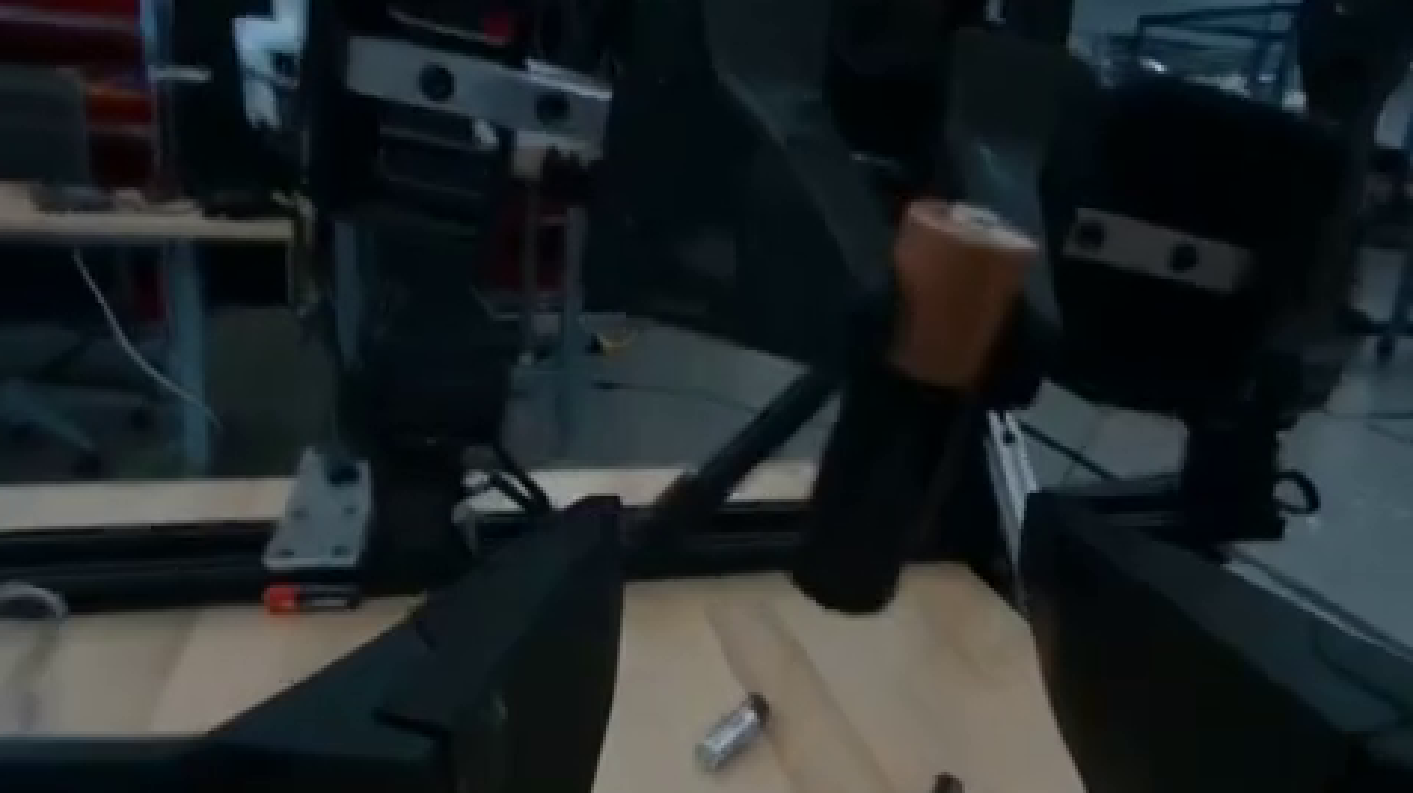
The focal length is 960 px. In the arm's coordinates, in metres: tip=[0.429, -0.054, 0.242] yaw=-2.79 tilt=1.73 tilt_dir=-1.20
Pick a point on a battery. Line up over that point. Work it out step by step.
Battery: pixel (909, 411)
Going straight down, the gripper lands at: (816, 538)
Error right in the picture ~ 0.009 m
Error up in the picture ~ 0.000 m
Picture right, in the arm's axes = (cos(yaw), sin(yaw)) = (cos(-2.79), sin(-2.79)) = (-0.939, -0.344)
Picture up, in the arm's axes = (-sin(yaw), cos(yaw)) = (0.344, -0.939)
Move = error right * picture right + error up * picture up = 0.009 * (-0.939, -0.344) + 0.000 * (0.344, -0.939) = (-0.008, -0.003) m
Goal = tip + move = (0.429, -0.054) + (-0.008, -0.003) = (0.421, -0.057) m
Length of the move = sqrt((-0.008)**2 + (-0.003)**2) = 0.009 m
Lined up before moving (within 0.02 m)? 0.009 < 0.02, so yes
